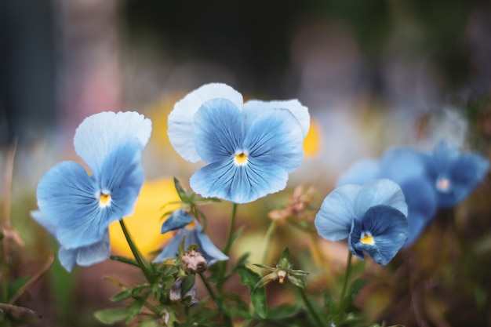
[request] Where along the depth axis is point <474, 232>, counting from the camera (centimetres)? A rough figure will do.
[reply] It's roughly 43cm from the lens.
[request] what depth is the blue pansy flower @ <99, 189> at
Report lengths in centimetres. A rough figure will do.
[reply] Close to 28cm.
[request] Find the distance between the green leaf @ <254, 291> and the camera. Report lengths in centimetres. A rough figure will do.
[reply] The green leaf @ <254, 291> sits about 29cm away.
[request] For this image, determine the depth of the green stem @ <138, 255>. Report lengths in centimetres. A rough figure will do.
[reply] Its depth is about 28cm.
